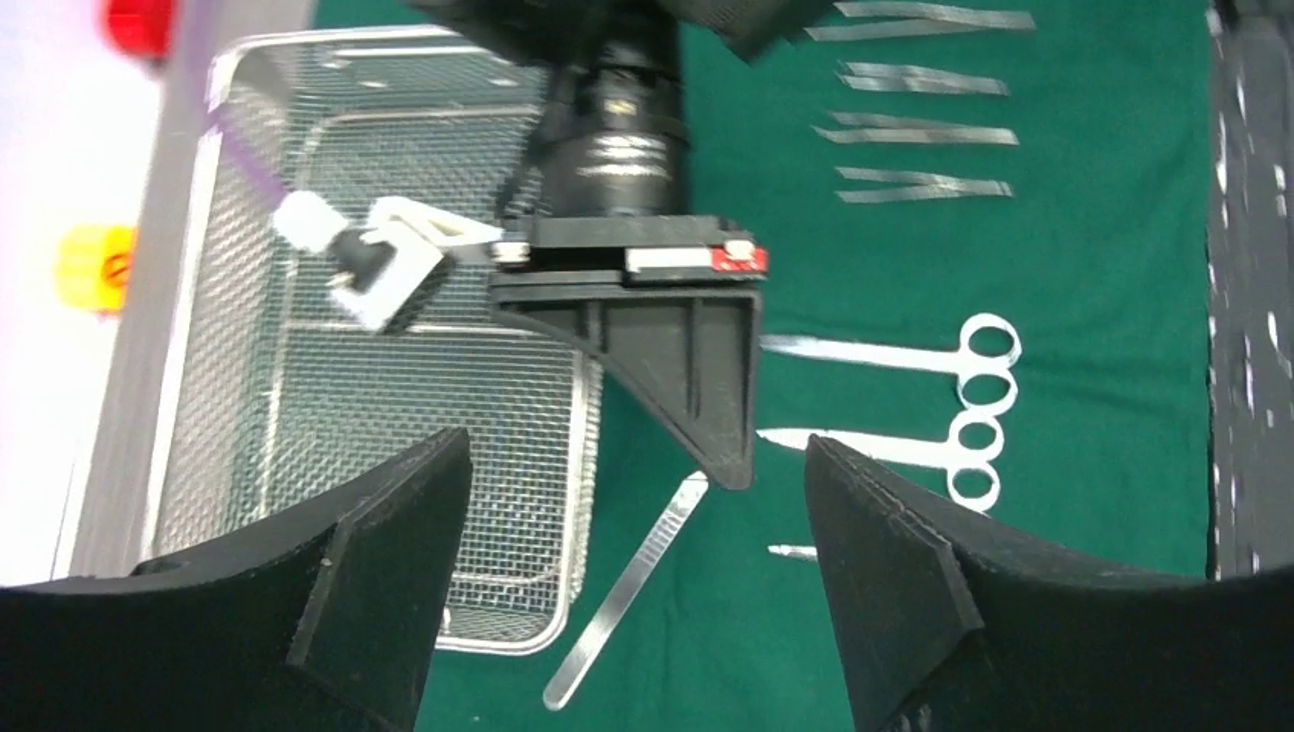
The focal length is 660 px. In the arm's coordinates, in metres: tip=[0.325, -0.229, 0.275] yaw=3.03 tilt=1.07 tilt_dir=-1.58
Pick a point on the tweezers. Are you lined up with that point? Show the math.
Tweezers: at (878, 128)
Going straight down, the gripper lands at: (719, 477)
Offset right in the picture ~ 0.103 m
Offset up in the picture ~ 0.212 m
Picture right, in the arm's axes = (cos(yaw), sin(yaw)) = (cos(3.03), sin(3.03)) = (-0.994, 0.111)
Picture up, in the arm's axes = (-sin(yaw), cos(yaw)) = (-0.111, -0.994)
Move = offset right * picture right + offset up * picture up = 0.103 * (-0.994, 0.111) + 0.212 * (-0.111, -0.994) = (-0.126, -0.199) m
New position = tip + move = (0.325, -0.229) + (-0.126, -0.199) = (0.199, -0.428) m
Distance to move = sqrt((-0.126)**2 + (-0.199)**2) = 0.236 m
Lined up (within 0.02 m)? 0.236 >= 0.02, so no
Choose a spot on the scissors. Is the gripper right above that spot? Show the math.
Scissors: at (963, 362)
Going straight down, the gripper lands at: (719, 477)
Offset right in the picture ~ 0.143 m
Offset up in the picture ~ 0.065 m
Picture right, in the arm's axes = (cos(yaw), sin(yaw)) = (cos(3.03), sin(3.03)) = (-0.994, 0.111)
Picture up, in the arm's axes = (-sin(yaw), cos(yaw)) = (-0.111, -0.994)
Move = offset right * picture right + offset up * picture up = 0.143 * (-0.994, 0.111) + 0.065 * (-0.111, -0.994) = (-0.149, -0.049) m
New position = tip + move = (0.325, -0.229) + (-0.149, -0.049) = (0.176, -0.278) m
Distance to move = sqrt((-0.149)**2 + (-0.049)**2) = 0.157 m
Lined up (within 0.02 m)? 0.157 >= 0.02, so no
